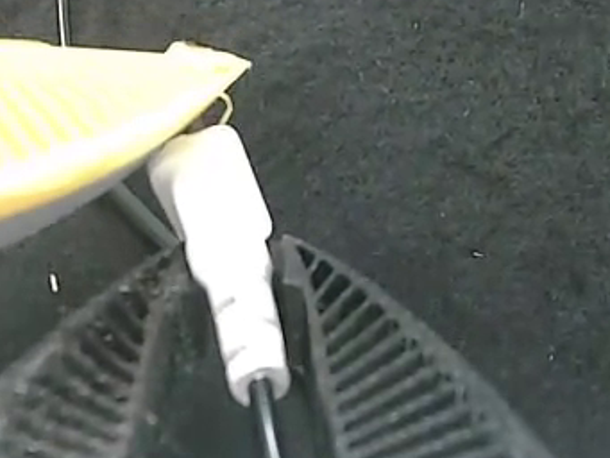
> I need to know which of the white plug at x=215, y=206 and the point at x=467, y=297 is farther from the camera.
The point at x=467, y=297.
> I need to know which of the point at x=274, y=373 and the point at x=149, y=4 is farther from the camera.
The point at x=149, y=4.
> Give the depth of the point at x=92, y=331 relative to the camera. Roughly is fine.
10 cm.
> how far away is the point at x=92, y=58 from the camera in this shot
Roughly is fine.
10 cm.
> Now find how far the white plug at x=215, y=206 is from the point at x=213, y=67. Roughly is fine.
2 cm.
